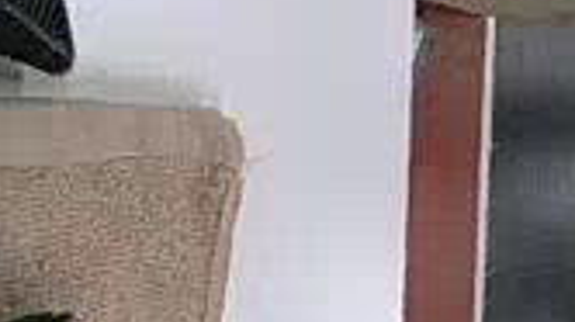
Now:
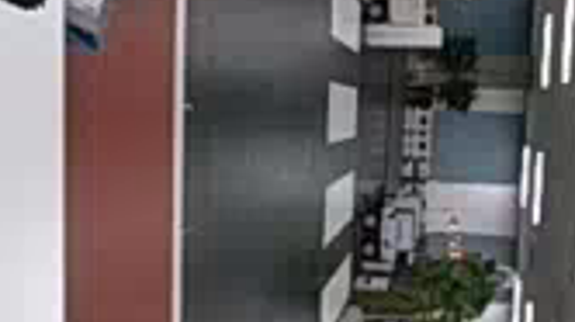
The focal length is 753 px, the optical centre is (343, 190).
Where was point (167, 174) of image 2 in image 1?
[472, 215]
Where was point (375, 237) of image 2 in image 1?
out of view
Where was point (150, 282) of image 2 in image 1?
out of view
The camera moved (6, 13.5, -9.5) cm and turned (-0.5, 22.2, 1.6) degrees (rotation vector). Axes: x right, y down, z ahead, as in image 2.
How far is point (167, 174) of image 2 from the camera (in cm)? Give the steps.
Same point in image 1: (472, 215)
Lens distortion: small
With the camera's turn undone = (472, 215) rotated by (0.5, -22.2, -1.6) degrees = (177, 209)
Parallax in y = 209 - 174 = 35 px
Pixels from centre = 209 - 190 = 19 px
Depth = (focal length × move down - pixels from centre × move ahead) / parallax = (753 × 13.5 - 19 × (-9.5)) / 35 = (10165.5 - (-180.5)) / 35 = 10346 / 35 = 295.6 cm
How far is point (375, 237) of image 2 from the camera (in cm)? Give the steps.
Same point in image 1: out of view, so can't triangulate
Depth ≈ 957.6 cm
